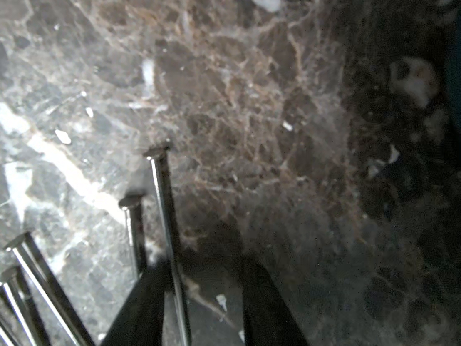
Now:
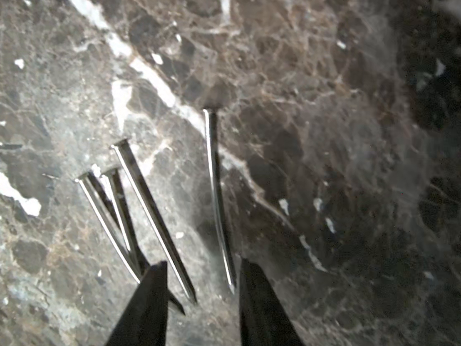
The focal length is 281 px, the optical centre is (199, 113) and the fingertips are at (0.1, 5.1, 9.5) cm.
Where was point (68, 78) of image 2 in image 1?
out of view
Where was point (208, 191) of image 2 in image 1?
[134, 290]
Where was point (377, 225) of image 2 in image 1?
[321, 317]
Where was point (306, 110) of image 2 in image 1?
[247, 200]
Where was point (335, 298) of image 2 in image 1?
out of view
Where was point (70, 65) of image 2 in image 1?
out of view
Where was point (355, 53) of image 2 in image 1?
[303, 136]
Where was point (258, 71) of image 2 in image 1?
[190, 154]
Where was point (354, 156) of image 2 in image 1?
[299, 248]
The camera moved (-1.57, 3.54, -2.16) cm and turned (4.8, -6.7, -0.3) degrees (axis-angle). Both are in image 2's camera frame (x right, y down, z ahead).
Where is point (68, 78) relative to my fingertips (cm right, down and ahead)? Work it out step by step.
In image 1: out of view, so can't triangulate
Depth by eye ≈ 12.1 cm
Right of the camera = (x − centre x) × depth ÷ focal length = (68 − 199) × 12.1 ÷ 281 = -5.6 cm
Down from the camera = (y − centre y) × depth ÷ focal length = (78 − 113) × 12.1 ÷ 281 = -1.5 cm
From the fingertips = (right, down, depth) − fingertips = (-5.6, -1.5, 12.1) − (0.1, 5.1, 9.5) = (-5.7, -6.6, 2.6) cm
Between the fingers? no
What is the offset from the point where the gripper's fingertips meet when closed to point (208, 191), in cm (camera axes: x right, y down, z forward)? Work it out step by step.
In image 1: (134, 290)
Lens distortion: small
Without the rotation = (134, 290) rotated by (-4.8, 6.7, 0.3) degrees = (164, 320)
Shift in y = 320 − 191 = 129 px
Pixels from centre = 320 − 113 = 207 px
Depth = (focal length × move down − pixels from centre × move ahead) ÷ shift = (281 × 3.54 − 207 × (-2.16)) ÷ 129 = (994.74 − (-447.12)) ÷ 129 = 1441.86 ÷ 129 = 11.2 cm
Right of the camera ≈ 0.3 cm
Down from the camera ≈ 2.9 cm
From the fingertips = (right, down, depth) − fingertips = (0.3, 2.9, 11.2) − (0.1, 5.1, 9.5) = (0.2, -2.2, 1.7) cm
Between the fingers? no
